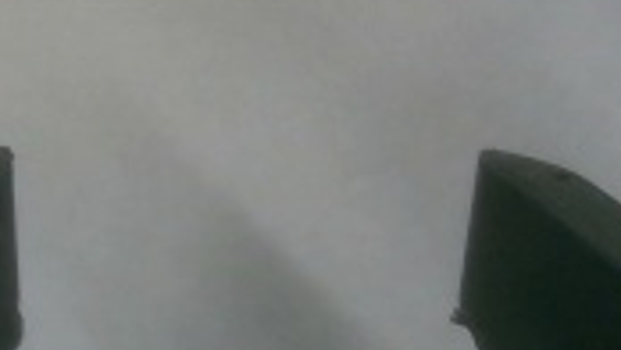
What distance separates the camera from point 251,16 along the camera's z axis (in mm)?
160

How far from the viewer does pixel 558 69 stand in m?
0.170

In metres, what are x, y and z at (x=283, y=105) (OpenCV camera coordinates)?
(-0.006, -0.014, 0.156)

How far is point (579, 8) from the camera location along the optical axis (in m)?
0.174

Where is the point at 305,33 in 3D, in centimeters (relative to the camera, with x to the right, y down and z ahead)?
(-0.2, -2.9, 16.2)

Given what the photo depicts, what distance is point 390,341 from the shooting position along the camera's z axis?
14.8 cm

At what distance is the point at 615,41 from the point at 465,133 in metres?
0.040

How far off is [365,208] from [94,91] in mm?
58

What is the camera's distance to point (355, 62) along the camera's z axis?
0.531 feet

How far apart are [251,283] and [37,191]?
0.044 meters

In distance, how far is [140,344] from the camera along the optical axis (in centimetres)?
13.9

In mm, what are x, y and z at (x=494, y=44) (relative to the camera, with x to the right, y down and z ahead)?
(37, -27, 169)

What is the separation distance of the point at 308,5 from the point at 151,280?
6.6cm

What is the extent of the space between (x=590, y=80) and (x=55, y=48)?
10.9 cm

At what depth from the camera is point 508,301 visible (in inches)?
3.76

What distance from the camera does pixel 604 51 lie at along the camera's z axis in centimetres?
17.2

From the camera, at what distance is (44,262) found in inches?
5.48
